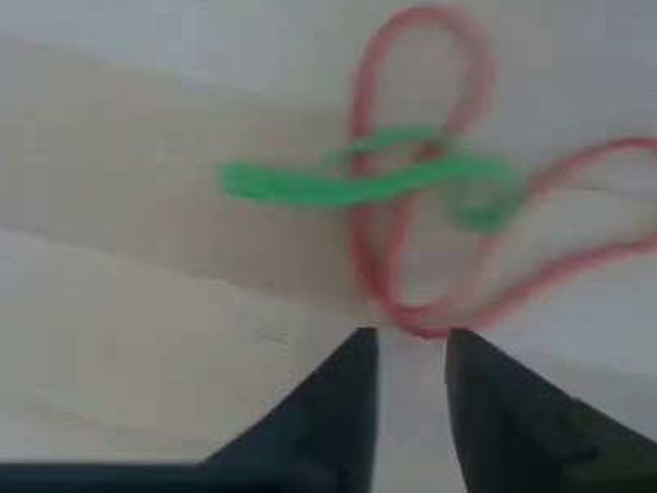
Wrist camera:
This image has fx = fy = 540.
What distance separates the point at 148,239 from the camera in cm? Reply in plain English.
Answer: Close to 14.5 cm.
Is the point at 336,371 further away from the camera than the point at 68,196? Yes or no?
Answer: no
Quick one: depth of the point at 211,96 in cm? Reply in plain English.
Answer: Approximately 13.6 cm.
